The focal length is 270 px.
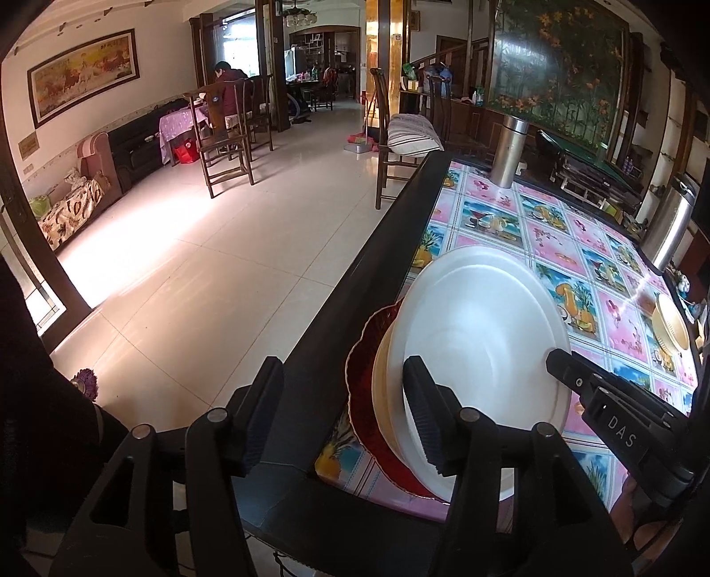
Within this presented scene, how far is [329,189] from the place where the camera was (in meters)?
2.16

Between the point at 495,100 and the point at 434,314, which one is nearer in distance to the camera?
the point at 434,314

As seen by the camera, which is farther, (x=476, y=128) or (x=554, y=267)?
(x=476, y=128)

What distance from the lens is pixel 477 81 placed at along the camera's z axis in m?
2.17

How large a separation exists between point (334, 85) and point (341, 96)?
0.47 m

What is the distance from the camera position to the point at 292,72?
4.54 m

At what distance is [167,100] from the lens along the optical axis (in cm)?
303.8

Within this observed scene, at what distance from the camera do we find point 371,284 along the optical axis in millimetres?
334

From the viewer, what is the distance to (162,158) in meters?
2.94

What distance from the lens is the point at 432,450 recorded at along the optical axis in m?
0.07

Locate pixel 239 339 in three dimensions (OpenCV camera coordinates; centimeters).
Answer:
(-46.0, 21.9, 117.0)

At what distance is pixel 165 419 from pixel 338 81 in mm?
6725

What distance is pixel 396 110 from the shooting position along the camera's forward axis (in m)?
2.77

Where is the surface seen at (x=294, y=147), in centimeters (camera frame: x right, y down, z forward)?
(-57.5, -178.1, 302.8)

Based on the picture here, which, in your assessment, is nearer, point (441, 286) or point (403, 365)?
point (403, 365)

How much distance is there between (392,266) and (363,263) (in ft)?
0.13

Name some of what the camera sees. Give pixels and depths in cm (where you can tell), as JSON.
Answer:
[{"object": "red scalloped plate", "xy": [361, 400], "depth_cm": 19.0}, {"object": "white bowl", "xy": [479, 337], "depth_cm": 16.7}, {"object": "yellow dish", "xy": [672, 326]}]

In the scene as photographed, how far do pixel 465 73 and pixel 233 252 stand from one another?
3.11m
